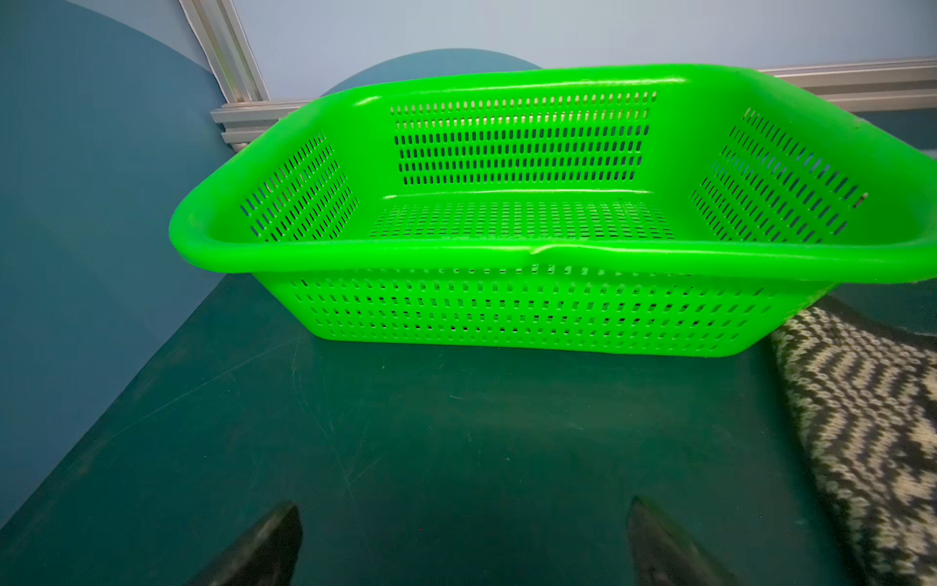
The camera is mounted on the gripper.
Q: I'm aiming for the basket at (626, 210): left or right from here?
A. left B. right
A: B
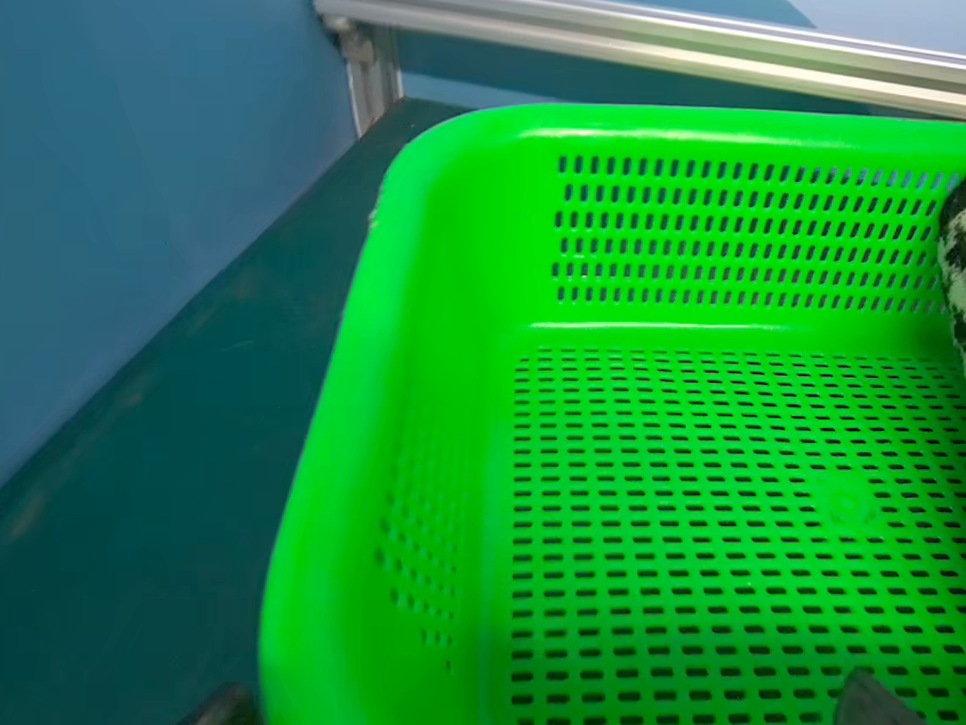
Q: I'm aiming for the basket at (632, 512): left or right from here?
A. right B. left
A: A
